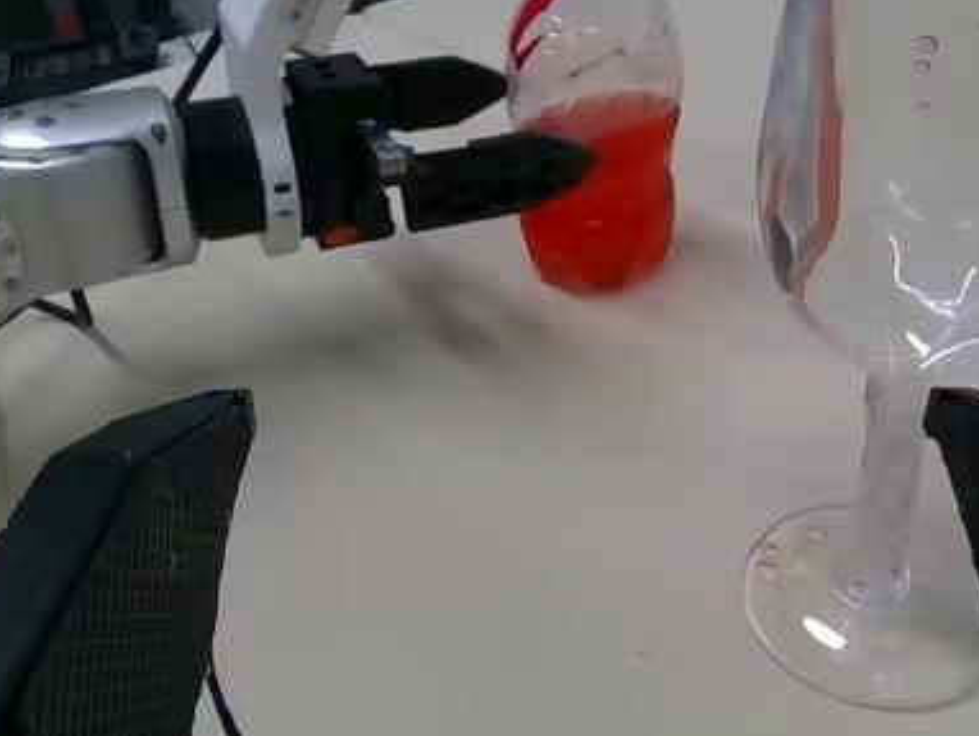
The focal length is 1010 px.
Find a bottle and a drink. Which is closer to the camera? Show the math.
Bottle: pixel (593, 65), depth ≈ 35.1 cm
Drink: pixel (598, 239), depth ≈ 38.9 cm
Compare the depths: 35.1 < 38.9
Closer to the camera: bottle
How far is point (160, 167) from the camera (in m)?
0.324
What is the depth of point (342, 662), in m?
0.272
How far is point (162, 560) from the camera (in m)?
0.077
